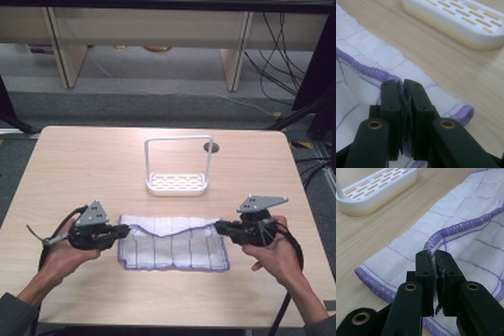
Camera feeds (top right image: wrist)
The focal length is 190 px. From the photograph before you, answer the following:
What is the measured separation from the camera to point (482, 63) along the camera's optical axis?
237 mm

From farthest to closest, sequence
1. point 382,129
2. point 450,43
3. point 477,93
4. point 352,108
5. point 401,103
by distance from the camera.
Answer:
point 450,43, point 477,93, point 352,108, point 401,103, point 382,129

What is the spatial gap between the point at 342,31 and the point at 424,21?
0.119m

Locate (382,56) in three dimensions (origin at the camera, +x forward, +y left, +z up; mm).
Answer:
(226, 47, 34)

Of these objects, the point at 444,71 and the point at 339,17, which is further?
the point at 339,17

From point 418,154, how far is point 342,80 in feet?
0.463

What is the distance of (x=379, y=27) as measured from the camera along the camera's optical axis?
0.264 meters

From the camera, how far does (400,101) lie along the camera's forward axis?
0.091 meters

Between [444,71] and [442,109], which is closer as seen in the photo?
[442,109]

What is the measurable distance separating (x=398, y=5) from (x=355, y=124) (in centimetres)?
20.6

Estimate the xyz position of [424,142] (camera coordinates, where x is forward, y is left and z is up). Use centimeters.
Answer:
(7.9, -0.2, -2.5)

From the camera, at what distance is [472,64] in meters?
0.236

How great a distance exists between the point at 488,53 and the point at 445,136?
201 millimetres

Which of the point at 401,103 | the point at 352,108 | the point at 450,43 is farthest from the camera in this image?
the point at 450,43

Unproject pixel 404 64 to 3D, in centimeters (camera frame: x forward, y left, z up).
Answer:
(22.5, 2.0, 2.3)

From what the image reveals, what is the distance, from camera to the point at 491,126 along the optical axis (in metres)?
0.195

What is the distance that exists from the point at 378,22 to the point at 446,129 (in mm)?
238

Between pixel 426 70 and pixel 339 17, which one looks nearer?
pixel 426 70

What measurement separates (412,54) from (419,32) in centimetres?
4.1

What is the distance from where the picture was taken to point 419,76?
0.218 m

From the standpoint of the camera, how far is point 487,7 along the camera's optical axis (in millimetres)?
271

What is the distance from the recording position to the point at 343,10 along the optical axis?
0.907ft

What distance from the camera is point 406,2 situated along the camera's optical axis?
0.887 feet
